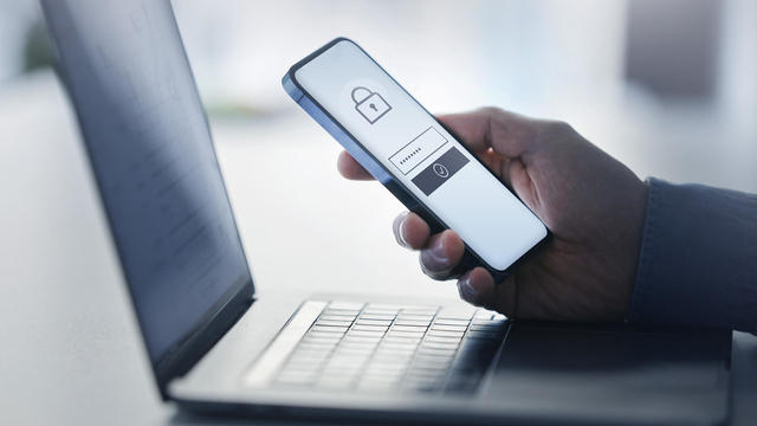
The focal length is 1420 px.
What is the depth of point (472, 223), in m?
0.714
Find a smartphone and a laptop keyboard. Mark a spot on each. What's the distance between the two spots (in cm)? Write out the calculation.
Smartphone: pixel (414, 154), depth: about 72.3 cm
Laptop keyboard: pixel (394, 349), depth: about 61.3 cm
Difference in the image plane: about 8.9 cm
Depth difference = 72.3 - 61.3 = 11.0 cm
Distance = sqrt(difference in the image plane^2 + depth difference^2) = sqrt(8.9^2 + 11.0^2) = 14.1 cm
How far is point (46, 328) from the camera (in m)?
0.677
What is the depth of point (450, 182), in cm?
72.3
